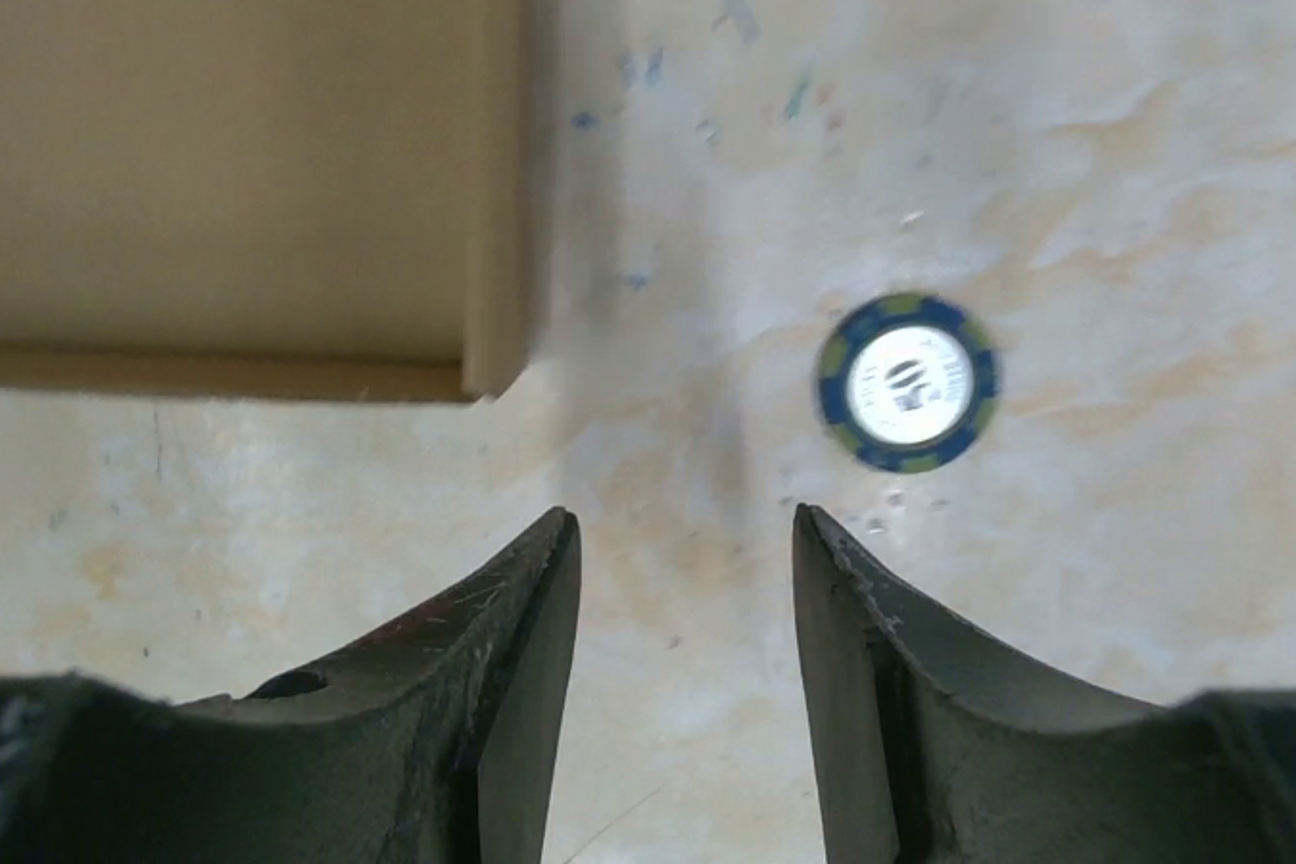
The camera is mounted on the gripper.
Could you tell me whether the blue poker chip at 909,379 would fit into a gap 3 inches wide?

yep

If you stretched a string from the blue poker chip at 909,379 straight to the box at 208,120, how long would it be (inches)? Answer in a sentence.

The 3D distance between the blue poker chip at 909,379 and the box at 208,120 comes to 6.1 inches.

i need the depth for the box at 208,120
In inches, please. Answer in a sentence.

The box at 208,120 is at a depth of 6.6 inches.

